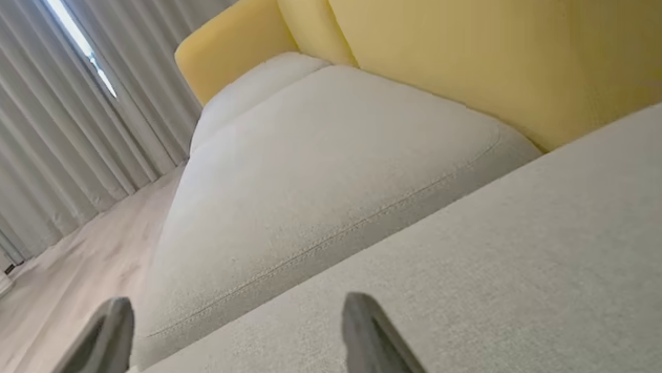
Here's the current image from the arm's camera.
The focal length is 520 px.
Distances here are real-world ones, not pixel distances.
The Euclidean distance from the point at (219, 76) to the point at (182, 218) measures 1.98 metres.
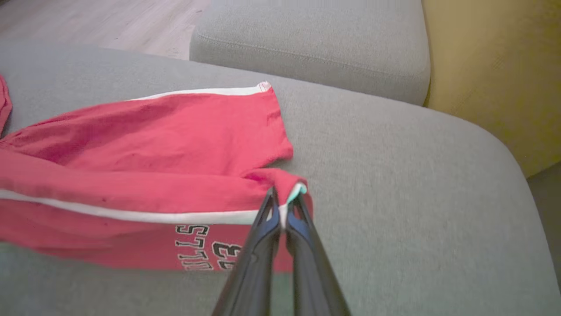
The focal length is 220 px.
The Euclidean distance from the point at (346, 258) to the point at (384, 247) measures 0.04 metres.
